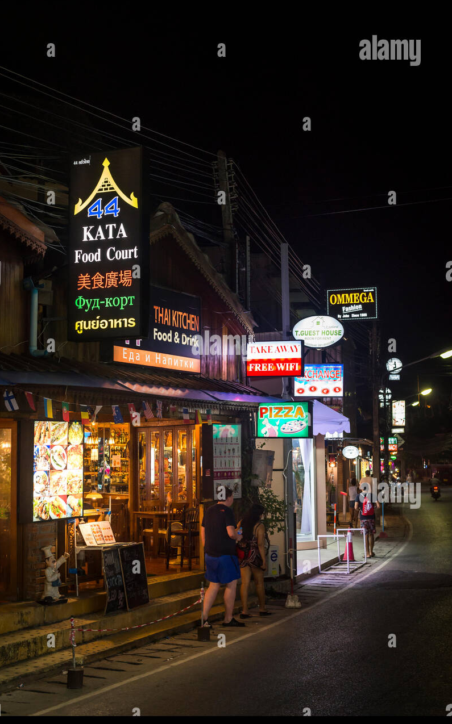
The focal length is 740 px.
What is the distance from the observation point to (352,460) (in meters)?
44.6

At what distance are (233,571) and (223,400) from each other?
3.90 meters

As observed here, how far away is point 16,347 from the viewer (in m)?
11.0

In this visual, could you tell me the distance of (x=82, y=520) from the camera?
40.7ft

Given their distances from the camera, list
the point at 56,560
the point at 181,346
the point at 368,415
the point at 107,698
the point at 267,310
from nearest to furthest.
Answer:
the point at 107,698 < the point at 56,560 < the point at 181,346 < the point at 267,310 < the point at 368,415

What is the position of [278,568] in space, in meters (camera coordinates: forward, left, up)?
(14.81, -1.05, -4.16)

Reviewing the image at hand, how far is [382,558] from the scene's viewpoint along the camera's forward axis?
19544 millimetres

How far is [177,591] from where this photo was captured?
13149mm

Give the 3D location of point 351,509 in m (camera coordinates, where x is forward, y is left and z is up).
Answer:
(27.56, -4.68, -5.51)

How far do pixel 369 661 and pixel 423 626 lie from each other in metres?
2.25

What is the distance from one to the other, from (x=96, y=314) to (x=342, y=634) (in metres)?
5.93

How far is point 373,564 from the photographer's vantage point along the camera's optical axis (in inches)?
725

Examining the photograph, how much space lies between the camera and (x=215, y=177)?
18441mm

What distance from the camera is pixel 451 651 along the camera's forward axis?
9.01 m

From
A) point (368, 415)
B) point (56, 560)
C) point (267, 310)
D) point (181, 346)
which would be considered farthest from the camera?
point (368, 415)

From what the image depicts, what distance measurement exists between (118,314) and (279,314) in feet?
64.1

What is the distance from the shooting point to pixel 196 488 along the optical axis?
15211mm

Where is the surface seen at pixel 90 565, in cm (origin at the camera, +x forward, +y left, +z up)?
(1254, 231, -348)

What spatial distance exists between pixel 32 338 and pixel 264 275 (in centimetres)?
2018

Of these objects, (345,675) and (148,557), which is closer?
(345,675)

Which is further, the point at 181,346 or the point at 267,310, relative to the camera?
the point at 267,310

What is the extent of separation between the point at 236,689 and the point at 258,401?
866cm

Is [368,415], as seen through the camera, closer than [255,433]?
No
